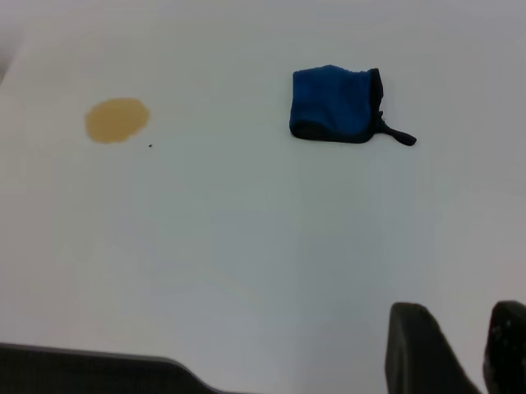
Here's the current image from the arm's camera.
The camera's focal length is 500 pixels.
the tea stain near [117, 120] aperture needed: 7.7 centimeters
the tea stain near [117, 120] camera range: 62.0 centimeters
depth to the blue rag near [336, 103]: 61.4 centimeters
